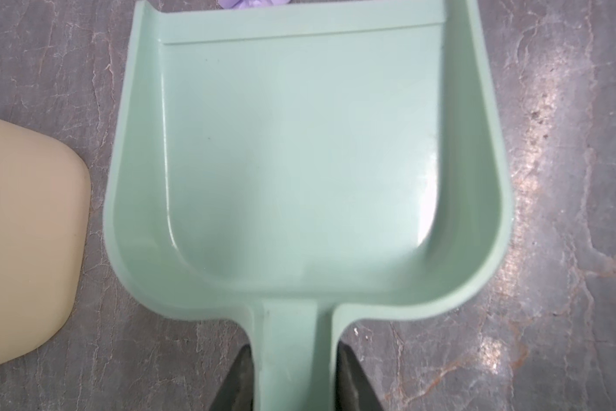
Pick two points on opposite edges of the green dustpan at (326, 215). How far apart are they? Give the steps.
Real size: about 13.5 cm
Endpoints: (104, 235), (511, 199)
Size in the image = sqrt((511 - 104)^2 + (235 - 199)^2) = 409 px
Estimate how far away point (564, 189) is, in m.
0.183
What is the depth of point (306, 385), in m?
0.082
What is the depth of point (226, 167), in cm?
13.3
